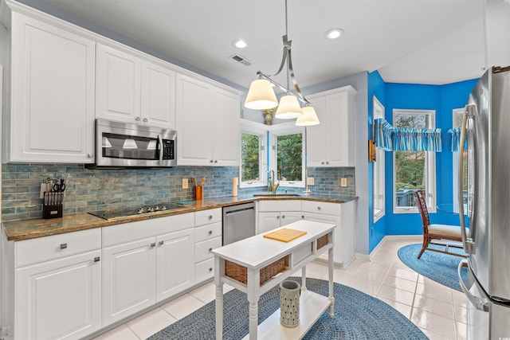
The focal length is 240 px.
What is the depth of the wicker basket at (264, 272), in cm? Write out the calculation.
Endpoints: (224, 273), (286, 269)
Physical size ~ 39.5 cm
Size in pixels = sqrt((286 - 224)**2 + (273 - 269)**2) = 62 px
Depth = focal length * physical size / size in pixels = 240 * 39.5 / 62 = 152.9 cm
